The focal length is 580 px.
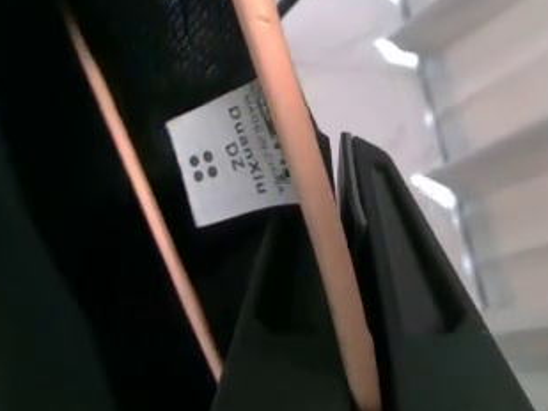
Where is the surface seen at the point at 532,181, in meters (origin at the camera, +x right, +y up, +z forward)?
(0.614, 0.058, 1.346)

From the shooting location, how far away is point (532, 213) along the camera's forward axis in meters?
1.353

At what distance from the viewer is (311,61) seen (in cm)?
144.4

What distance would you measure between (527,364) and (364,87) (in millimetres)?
778

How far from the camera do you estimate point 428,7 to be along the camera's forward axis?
1434 mm

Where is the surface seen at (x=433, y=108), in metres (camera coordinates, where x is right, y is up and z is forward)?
(0.445, 0.270, 1.582)

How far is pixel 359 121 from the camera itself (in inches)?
57.42

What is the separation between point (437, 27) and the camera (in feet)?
4.857

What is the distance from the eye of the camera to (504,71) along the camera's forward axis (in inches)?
54.26

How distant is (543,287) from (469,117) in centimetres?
46.2

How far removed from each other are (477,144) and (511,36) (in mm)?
279

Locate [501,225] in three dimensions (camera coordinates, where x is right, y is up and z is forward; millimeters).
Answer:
(570, -50, 1435)

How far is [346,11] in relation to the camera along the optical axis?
1.549 metres

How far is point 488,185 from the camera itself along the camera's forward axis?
1431mm

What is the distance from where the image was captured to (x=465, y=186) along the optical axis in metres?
1.475
